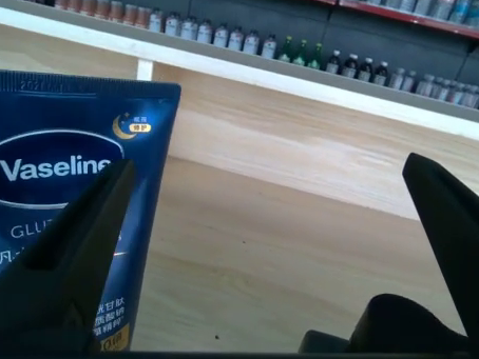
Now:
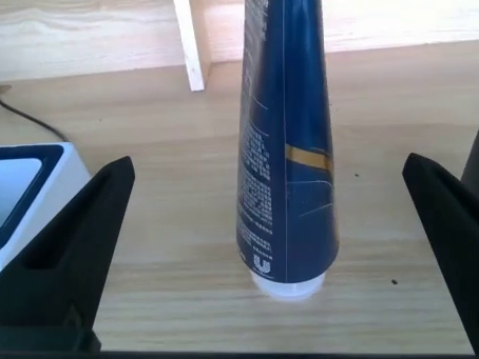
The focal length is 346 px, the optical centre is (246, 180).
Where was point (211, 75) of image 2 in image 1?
hidden
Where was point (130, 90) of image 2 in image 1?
hidden
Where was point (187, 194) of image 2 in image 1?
hidden
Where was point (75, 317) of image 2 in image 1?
on the gripper
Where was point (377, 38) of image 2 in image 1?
[321, 188]
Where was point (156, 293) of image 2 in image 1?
out of view
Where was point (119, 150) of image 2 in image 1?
hidden
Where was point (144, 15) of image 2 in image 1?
hidden
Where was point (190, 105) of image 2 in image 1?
hidden
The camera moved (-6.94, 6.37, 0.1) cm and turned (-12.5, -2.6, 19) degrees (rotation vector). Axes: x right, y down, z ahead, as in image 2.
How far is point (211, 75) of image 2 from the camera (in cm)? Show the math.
Same point in image 1: hidden, so can't triangulate
Estimated depth ≈ 45.9 cm
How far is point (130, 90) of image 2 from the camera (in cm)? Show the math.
Same point in image 1: hidden, so can't triangulate
Estimated depth ≈ 44.6 cm
